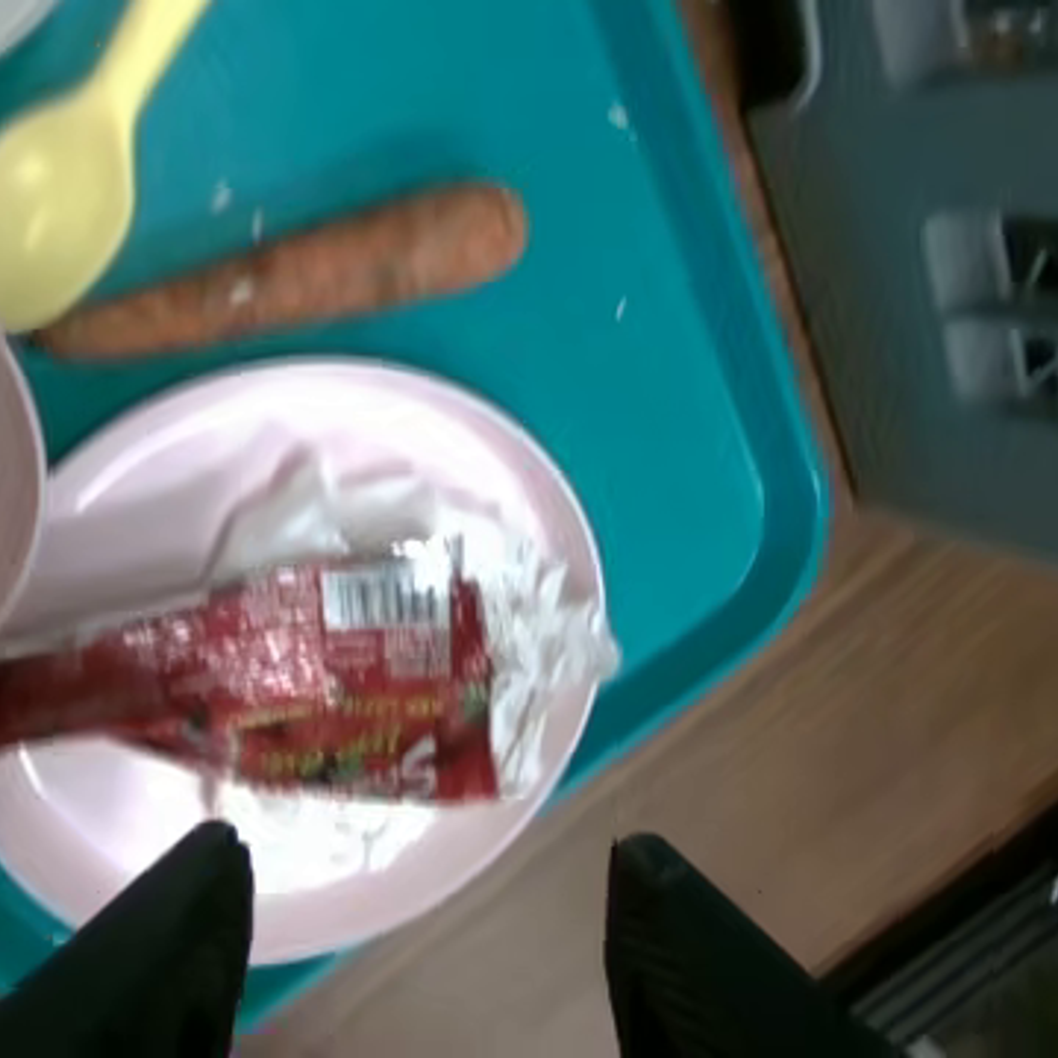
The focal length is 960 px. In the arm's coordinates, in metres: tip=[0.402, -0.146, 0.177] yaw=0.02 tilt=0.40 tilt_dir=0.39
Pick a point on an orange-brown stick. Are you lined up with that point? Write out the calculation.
Orange-brown stick: at (439, 239)
Where the gripper would land: (190, 474)
Error right in the picture: about 0.062 m
Error up in the picture: about 0.058 m
Picture right, in the arm's axes = (cos(yaw), sin(yaw)) = (cos(0.02), sin(0.02)) = (1.000, 0.020)
Picture up, in the arm's axes = (-sin(yaw), cos(yaw)) = (-0.020, 1.000)
Move = error right * picture right + error up * picture up = 0.062 * (1.000, 0.020) + 0.058 * (-0.020, 1.000) = (0.061, 0.059) m
Target = tip + move = (0.402, -0.146) + (0.061, 0.059) = (0.463, -0.087) m
Distance to move = sqrt(0.061^2 + 0.059^2) = 0.085 m
Lined up (within 0.02 m)? 0.085 >= 0.02, so no
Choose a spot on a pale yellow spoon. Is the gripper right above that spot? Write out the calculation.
Pale yellow spoon: at (48, 207)
Where the gripper would land: (190, 474)
Error right in the picture: about -0.027 m
Error up in the picture: about 0.065 m
Picture right, in the arm's axes = (cos(yaw), sin(yaw)) = (cos(0.02), sin(0.02)) = (1.000, 0.020)
Picture up, in the arm's axes = (-sin(yaw), cos(yaw)) = (-0.020, 1.000)
Move = error right * picture right + error up * picture up = -0.027 * (1.000, 0.020) + 0.065 * (-0.020, 1.000) = (-0.028, 0.064) m
Target = tip + move = (0.402, -0.146) + (-0.028, 0.064) = (0.374, -0.082) m
Distance to move = sqrt((-0.028)^2 + 0.064^2) = 0.070 m
Lined up (within 0.02 m)? 0.070 >= 0.02, so no
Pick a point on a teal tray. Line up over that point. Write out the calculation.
Teal tray: at (333, 101)
Where the gripper would land: (190, 474)
Error right in the picture: about 0.043 m
Error up in the picture: about 0.091 m
Picture right, in the arm's axes = (cos(yaw), sin(yaw)) = (cos(0.02), sin(0.02)) = (1.000, 0.020)
Picture up, in the arm's axes = (-sin(yaw), cos(yaw)) = (-0.020, 1.000)
Move = error right * picture right + error up * picture up = 0.043 * (1.000, 0.020) + 0.091 * (-0.020, 1.000) = (0.041, 0.092) m
Target = tip + move = (0.402, -0.146) + (0.041, 0.092) = (0.443, -0.054) m
Distance to move = sqrt(0.041^2 + 0.092^2) = 0.101 m
Lined up already (within 0.02 m)? 0.101 >= 0.02, so no
